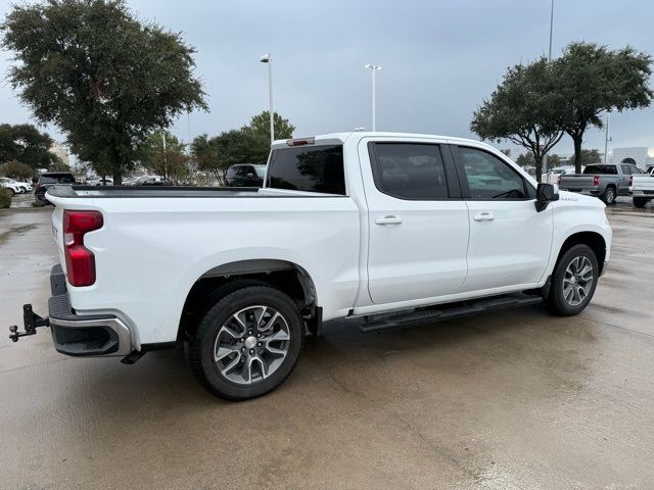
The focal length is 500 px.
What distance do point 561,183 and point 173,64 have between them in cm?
1879

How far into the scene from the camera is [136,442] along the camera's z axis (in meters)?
3.16

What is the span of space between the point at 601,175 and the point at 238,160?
3109 cm

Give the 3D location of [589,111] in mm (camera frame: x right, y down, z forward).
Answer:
(14158, -7203, 27031)

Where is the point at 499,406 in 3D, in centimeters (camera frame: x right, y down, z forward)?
(123, 115, 357)

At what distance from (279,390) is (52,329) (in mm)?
1641

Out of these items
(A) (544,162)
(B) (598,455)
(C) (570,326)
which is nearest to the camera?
(B) (598,455)

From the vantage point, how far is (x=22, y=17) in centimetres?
2092

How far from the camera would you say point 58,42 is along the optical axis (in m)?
21.6

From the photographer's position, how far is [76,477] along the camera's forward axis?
110 inches

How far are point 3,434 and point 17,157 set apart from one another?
8118cm

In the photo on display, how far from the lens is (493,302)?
493 cm

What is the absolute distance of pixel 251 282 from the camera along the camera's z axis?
3.64 metres

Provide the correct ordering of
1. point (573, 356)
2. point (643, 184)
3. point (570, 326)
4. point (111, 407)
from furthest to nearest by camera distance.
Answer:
point (643, 184)
point (570, 326)
point (573, 356)
point (111, 407)

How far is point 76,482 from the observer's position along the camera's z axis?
276 cm

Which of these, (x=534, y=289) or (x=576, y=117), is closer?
(x=534, y=289)

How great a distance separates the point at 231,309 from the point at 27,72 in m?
23.2

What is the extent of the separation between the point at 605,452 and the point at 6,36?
83.8ft

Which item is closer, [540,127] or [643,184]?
[643,184]

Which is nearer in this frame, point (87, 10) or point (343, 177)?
point (343, 177)

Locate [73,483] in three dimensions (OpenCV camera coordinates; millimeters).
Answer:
(-1396, 1312, 2752)

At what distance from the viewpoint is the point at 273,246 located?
11.6ft

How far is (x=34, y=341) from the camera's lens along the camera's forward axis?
498 centimetres
